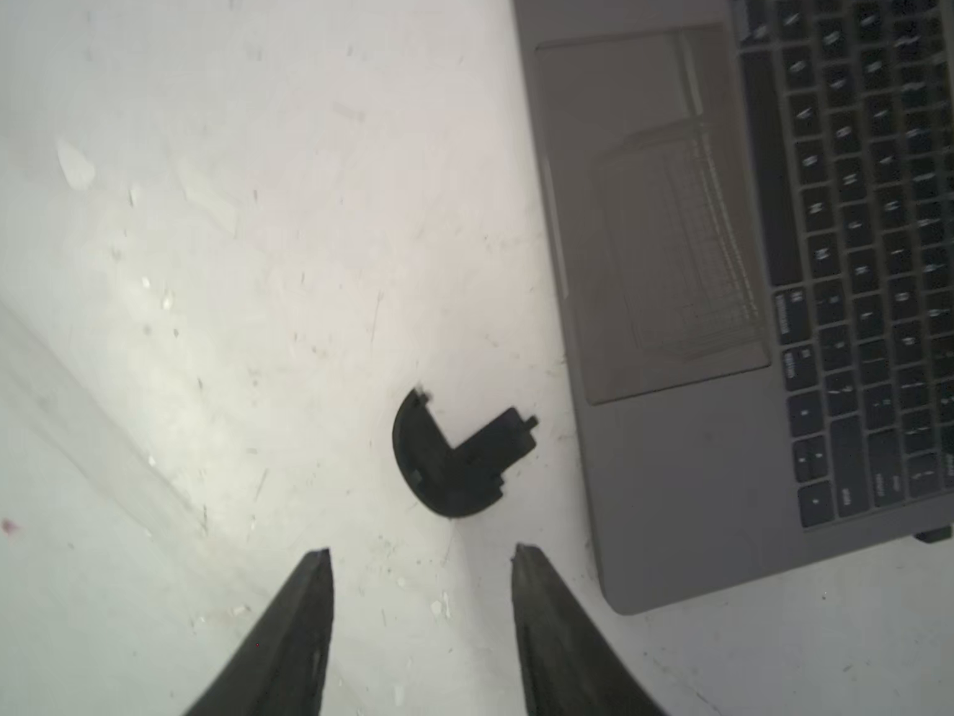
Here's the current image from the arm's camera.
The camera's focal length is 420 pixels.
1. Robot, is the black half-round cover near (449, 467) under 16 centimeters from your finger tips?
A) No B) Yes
B) Yes
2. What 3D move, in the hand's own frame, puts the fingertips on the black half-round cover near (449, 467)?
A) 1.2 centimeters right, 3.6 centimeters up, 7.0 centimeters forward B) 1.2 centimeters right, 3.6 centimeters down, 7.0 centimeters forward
B) 1.2 centimeters right, 3.6 centimeters down, 7.0 centimeters forward
